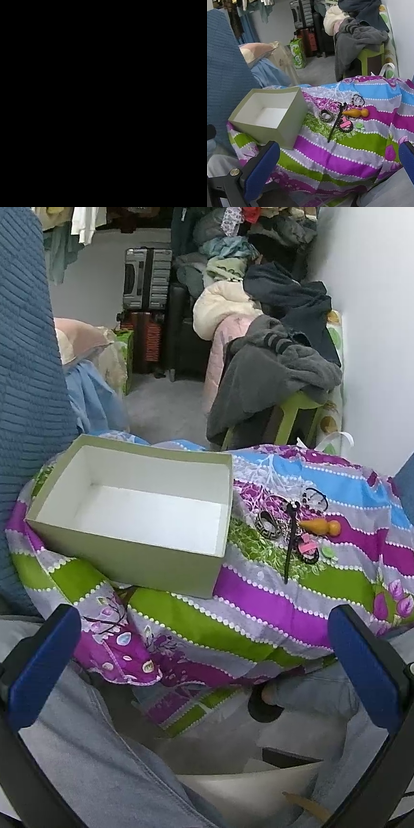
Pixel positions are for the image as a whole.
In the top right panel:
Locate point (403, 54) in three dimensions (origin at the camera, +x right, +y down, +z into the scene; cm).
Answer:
(56.7, -31.3, 69.8)

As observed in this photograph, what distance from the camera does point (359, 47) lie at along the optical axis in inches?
29.70

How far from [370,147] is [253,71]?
2.099ft

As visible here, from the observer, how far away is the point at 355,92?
52.3cm

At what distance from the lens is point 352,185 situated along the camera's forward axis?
0.390 m

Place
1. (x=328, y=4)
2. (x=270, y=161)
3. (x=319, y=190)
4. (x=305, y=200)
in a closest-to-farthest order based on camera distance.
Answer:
1. (x=270, y=161)
2. (x=319, y=190)
3. (x=305, y=200)
4. (x=328, y=4)

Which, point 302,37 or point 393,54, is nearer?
point 393,54

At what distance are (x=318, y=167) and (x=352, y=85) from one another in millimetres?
349

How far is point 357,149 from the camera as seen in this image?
36.8 cm

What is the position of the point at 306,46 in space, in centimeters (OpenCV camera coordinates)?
(-7.3, -76.3, 180.6)

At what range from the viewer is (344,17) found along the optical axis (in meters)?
1.032

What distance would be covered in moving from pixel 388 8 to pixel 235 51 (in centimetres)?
109.7

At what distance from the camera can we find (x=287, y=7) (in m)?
1.931

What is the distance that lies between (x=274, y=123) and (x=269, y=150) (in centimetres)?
45.3

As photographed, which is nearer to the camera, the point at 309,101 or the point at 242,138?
the point at 242,138

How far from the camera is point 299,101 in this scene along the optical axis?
0.471 meters

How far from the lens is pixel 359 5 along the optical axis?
36.72 inches

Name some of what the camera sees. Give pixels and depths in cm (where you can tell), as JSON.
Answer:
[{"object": "long black hair stick", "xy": [336, 123], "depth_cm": 44.3}, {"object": "green button-like disc", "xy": [358, 125], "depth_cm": 42.6}, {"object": "wide black-and-white patterned bangle", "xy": [326, 116]}]
